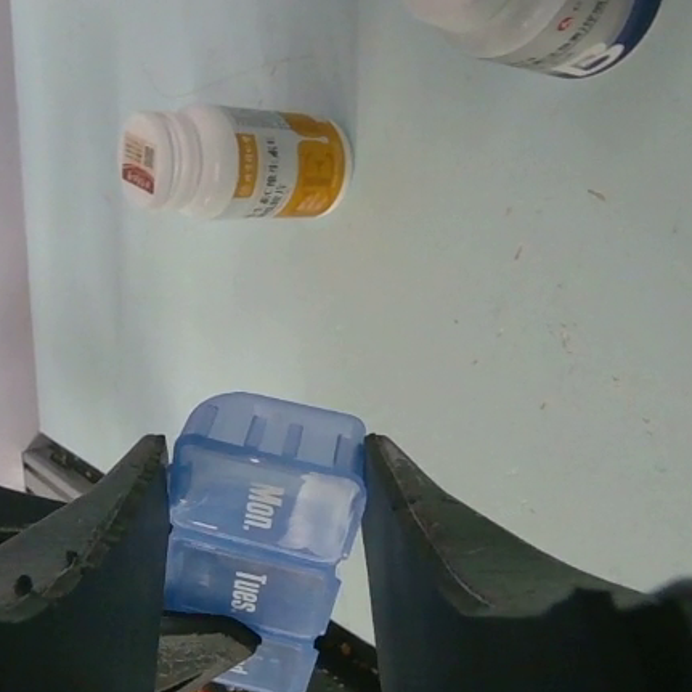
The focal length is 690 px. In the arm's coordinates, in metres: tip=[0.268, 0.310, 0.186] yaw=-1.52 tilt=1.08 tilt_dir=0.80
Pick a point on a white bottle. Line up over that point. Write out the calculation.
White bottle: pixel (217, 161)
Spot straight below the gripper: (269, 451)
Error right in the picture: about -0.134 m
Error up in the picture: about 0.078 m
Picture right, in the arm's axes = (cos(yaw), sin(yaw)) = (cos(-1.52), sin(-1.52)) = (0.051, -0.999)
Picture up, in the arm's axes = (-sin(yaw), cos(yaw)) = (0.999, 0.051)
Move = error right * picture right + error up * picture up = -0.134 * (0.051, -0.999) + 0.078 * (0.999, 0.051) = (0.071, 0.138) m
Goal = tip + move = (0.268, 0.310) + (0.071, 0.138) = (0.339, 0.448) m
Distance to move = sqrt(0.071^2 + 0.138^2) = 0.155 m
Already lined up (within 0.02 m)? 0.155 >= 0.02, so no
